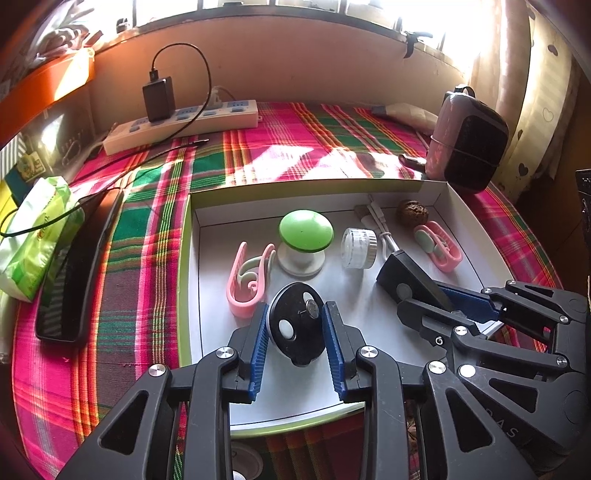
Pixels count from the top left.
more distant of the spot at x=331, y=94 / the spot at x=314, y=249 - The spot at x=331, y=94.
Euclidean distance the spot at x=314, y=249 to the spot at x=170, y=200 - 14.8 cm.
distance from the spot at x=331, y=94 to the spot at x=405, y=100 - 19.5 cm.
